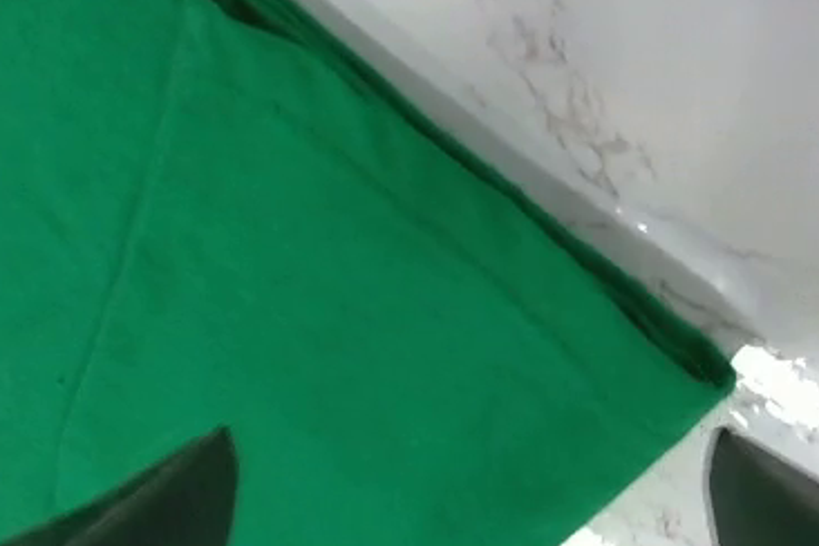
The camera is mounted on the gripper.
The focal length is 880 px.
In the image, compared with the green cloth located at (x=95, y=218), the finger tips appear lower.
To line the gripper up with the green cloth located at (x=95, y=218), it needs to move 0.09 m to the left.
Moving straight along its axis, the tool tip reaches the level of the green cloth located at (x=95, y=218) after 0.08 m.
